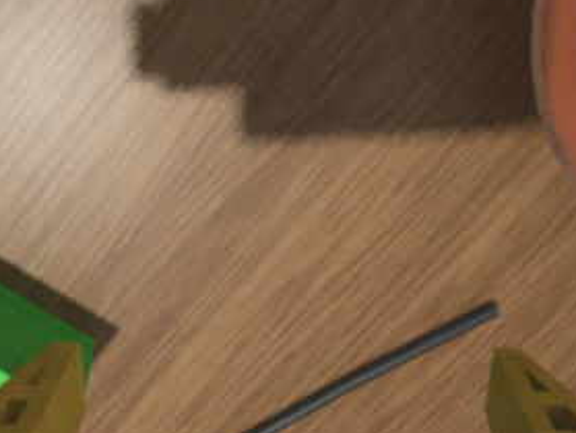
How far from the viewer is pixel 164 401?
30.3 cm

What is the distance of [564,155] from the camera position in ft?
0.818

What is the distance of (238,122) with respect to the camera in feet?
0.885

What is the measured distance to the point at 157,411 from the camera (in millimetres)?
304

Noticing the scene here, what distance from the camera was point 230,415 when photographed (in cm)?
30.9

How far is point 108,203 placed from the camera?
27.3cm
